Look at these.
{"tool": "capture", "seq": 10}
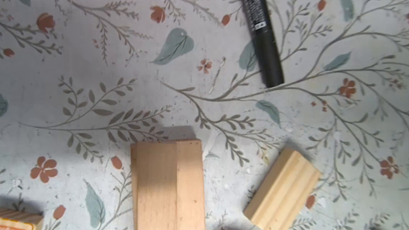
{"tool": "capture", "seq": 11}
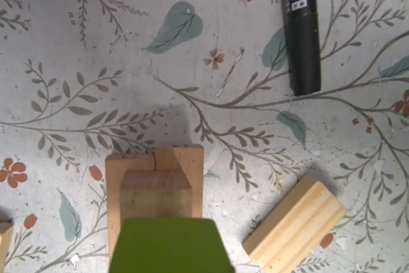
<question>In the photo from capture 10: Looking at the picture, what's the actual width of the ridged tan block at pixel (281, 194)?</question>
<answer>Around 1.3 in</answer>
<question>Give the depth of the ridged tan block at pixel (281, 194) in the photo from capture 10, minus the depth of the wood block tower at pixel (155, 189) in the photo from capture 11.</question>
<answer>3.0 in</answer>
